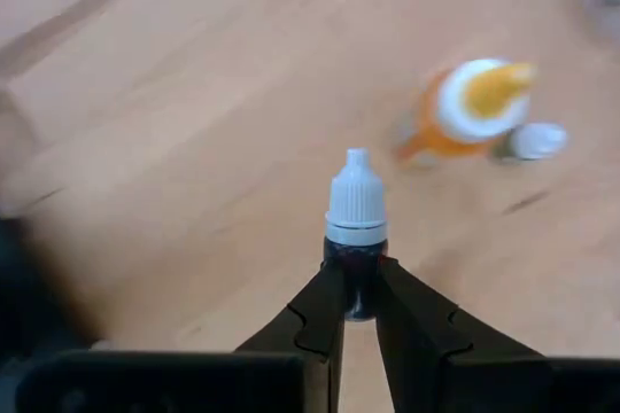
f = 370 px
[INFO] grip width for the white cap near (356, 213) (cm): 1.4
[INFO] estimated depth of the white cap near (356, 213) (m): 0.101
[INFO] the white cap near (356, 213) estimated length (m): 0.028
